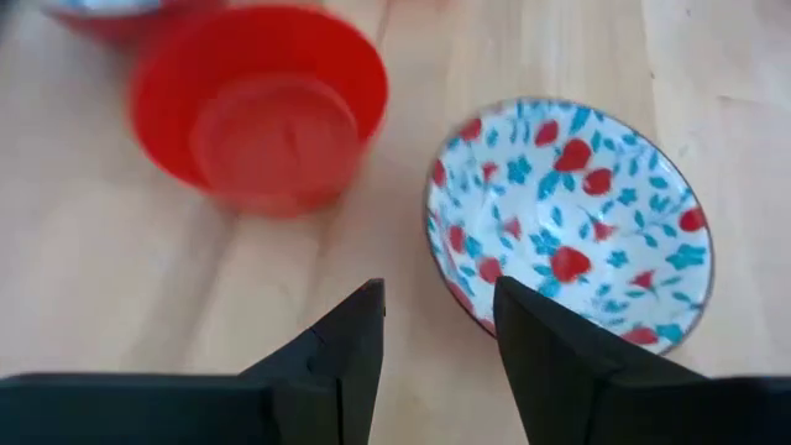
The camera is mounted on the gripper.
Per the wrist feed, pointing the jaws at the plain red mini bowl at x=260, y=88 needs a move up.
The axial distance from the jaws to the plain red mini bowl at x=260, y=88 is 154 mm.
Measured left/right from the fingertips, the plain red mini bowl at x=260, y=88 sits 93 mm to the left.
